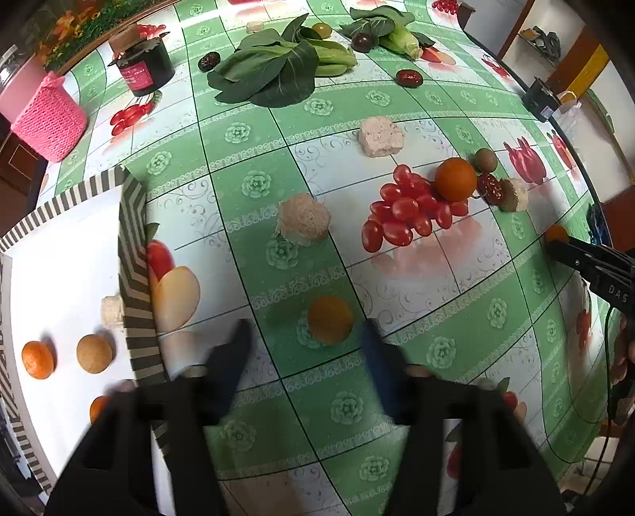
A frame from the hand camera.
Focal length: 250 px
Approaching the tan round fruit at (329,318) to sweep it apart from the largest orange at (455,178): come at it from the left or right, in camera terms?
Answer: right
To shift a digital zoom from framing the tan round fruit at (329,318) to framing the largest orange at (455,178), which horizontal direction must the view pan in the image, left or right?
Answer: right
